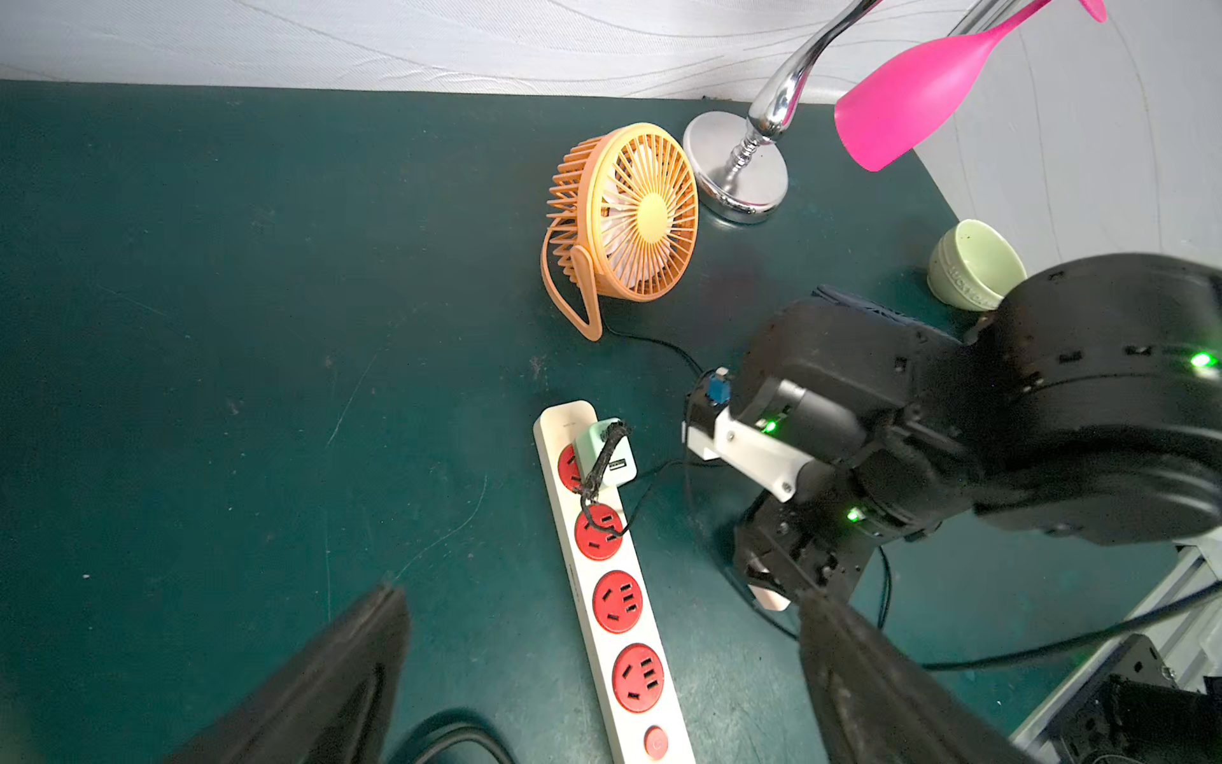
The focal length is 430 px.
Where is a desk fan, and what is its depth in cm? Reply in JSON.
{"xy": [627, 216], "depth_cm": 33.2}
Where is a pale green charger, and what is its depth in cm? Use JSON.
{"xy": [622, 473], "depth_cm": 27.6}
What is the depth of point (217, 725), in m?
0.065
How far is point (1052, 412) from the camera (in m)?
0.151
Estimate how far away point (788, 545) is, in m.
0.266
